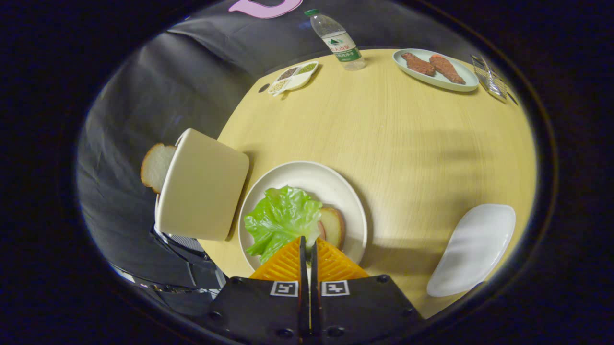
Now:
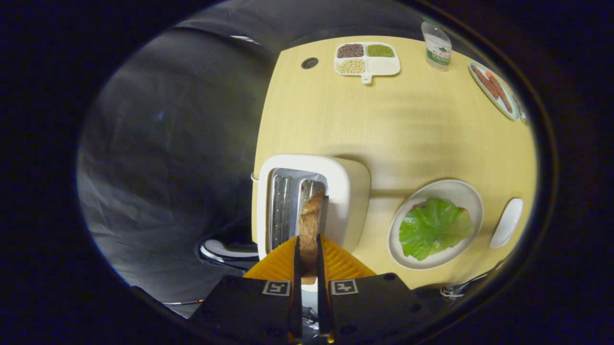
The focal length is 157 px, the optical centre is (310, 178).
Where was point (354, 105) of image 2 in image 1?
[267, 115]
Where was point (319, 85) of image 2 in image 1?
[258, 104]
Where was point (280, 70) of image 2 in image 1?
[247, 96]
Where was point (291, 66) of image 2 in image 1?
[253, 92]
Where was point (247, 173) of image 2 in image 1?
hidden
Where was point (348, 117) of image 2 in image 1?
[259, 124]
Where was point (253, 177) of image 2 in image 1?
hidden
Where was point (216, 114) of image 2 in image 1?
[200, 123]
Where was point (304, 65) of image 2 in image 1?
[260, 90]
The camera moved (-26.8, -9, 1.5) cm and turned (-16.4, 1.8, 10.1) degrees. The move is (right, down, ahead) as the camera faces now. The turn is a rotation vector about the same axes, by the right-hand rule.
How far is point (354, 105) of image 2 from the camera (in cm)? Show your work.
Match in image 1: (267, 115)
Lens distortion: too large to triangulate
Depth ≈ 30.0 cm
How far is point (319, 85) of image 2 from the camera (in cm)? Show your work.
Match in image 1: (258, 104)
Lens distortion: too large to triangulate
Depth ≈ 33.6 cm
